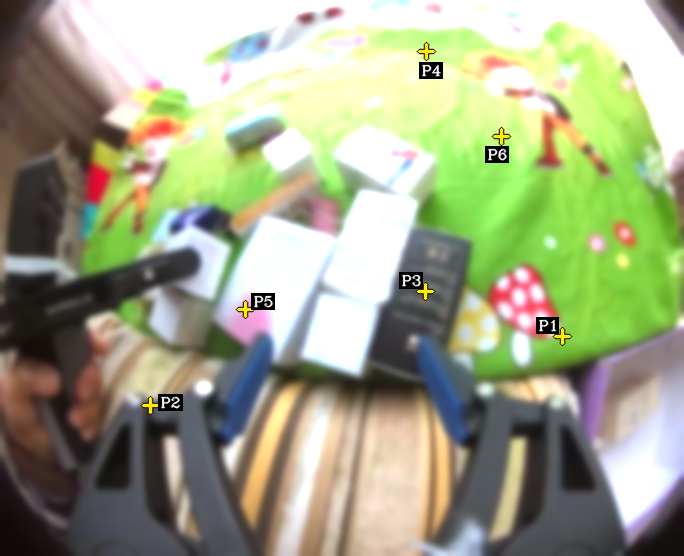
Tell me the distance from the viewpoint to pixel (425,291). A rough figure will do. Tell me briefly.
14 centimeters, roughly.
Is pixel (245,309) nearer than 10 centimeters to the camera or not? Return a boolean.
false
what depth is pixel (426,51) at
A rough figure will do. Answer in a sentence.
That's 29 centimeters.
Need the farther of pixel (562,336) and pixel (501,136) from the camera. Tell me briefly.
Pixel (501,136).
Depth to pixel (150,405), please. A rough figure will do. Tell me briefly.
About 6 centimeters from the camera.
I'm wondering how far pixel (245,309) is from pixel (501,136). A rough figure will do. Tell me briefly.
Approximately 27 centimeters.
